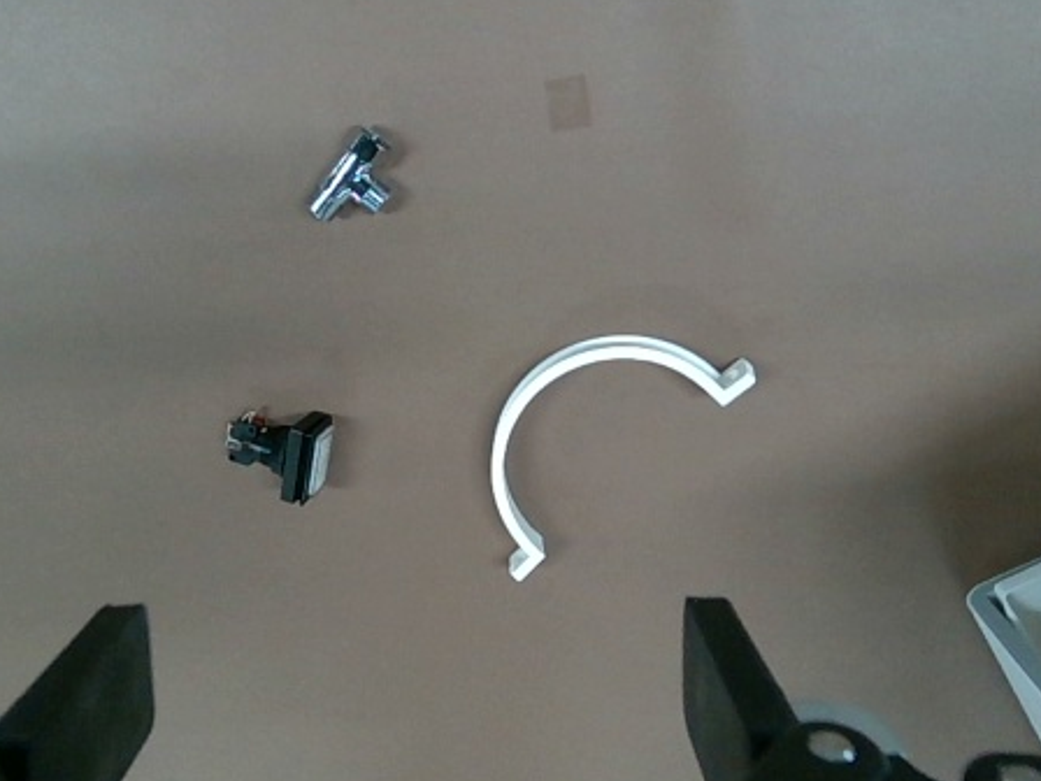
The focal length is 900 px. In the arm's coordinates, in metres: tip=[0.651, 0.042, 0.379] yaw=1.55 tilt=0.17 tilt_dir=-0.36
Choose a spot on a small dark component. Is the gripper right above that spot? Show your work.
Small dark component: pixel (293, 452)
Where the gripper would land: (498, 220)
Gap right in the picture ≈ -0.128 m
Gap up in the picture ≈ -0.139 m
Picture right, in the arm's axes = (cos(yaw), sin(yaw)) = (cos(1.55), sin(1.55)) = (0.021, 1.000)
Picture up, in the arm's axes = (-sin(yaw), cos(yaw)) = (-1.000, 0.021)
Move = gap right × picture right + gap up × picture up = -0.128 × (0.021, 1.000) + (-0.139) × (-1.000, 0.021) = (0.136, -0.131) m
Target = tip + move = (0.651, 0.042) + (0.136, -0.131) = (0.787, -0.089) m
Distance to move = √(0.136² + (-0.131)²) = 0.189 m
Lined up (within 0.02 m)? 0.189 ≥ 0.02, so no
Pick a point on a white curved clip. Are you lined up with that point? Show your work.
White curved clip: pixel (728, 384)
Where the gripper would land: (498, 220)
Gap right in the picture ≈ 0.136 m
Gap up in the picture ≈ -0.097 m
Picture right, in the arm's axes = (cos(yaw), sin(yaw)) = (cos(1.55), sin(1.55)) = (0.021, 1.000)
Picture up, in the arm's axes = (-sin(yaw), cos(yaw)) = (-1.000, 0.021)
Move = gap right × picture right + gap up × picture up = 0.136 × (0.021, 1.000) + (-0.097) × (-1.000, 0.021) = (0.100, 0.134) m
Target = tip + move = (0.651, 0.042) + (0.100, 0.134) = (0.751, 0.176) m
Distance to move = √(0.100² + 0.134²) = 0.167 m
Lined up (within 0.02 m)? 0.167 ≥ 0.02, so no
